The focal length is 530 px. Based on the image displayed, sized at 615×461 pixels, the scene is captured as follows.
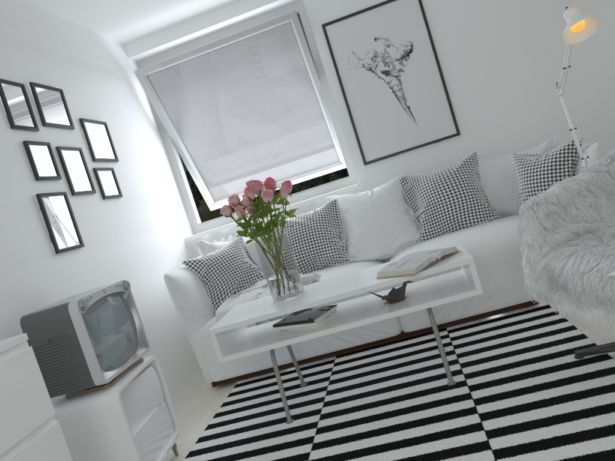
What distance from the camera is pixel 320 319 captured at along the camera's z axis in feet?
8.04

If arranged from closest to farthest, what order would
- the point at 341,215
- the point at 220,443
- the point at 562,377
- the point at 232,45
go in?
the point at 562,377 → the point at 220,443 → the point at 341,215 → the point at 232,45

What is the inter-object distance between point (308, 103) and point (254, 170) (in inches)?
29.8

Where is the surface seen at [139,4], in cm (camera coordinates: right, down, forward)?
(-111, -149, 352)

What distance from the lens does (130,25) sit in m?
3.80

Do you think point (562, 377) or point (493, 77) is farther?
point (493, 77)

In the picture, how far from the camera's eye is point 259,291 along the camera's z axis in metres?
3.25

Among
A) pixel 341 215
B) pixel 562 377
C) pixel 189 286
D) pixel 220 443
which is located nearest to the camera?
pixel 562 377

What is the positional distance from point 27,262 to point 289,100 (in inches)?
95.3

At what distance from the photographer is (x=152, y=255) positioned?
11.7 feet

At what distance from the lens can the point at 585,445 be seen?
1.60 meters

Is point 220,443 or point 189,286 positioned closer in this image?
point 220,443

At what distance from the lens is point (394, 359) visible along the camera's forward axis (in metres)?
2.79

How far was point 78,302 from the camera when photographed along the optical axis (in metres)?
2.04

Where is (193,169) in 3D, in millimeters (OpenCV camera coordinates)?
(-962, -515, 4503)

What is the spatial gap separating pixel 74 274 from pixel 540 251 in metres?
2.20

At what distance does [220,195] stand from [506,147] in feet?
7.81

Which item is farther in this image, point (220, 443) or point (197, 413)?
point (197, 413)

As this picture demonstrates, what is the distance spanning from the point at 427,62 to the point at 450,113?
40 cm

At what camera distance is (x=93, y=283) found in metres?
2.85

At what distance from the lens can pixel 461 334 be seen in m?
2.85

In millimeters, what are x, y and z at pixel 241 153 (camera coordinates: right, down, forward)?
(-556, -641, 4459)

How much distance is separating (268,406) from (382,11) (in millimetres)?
2810
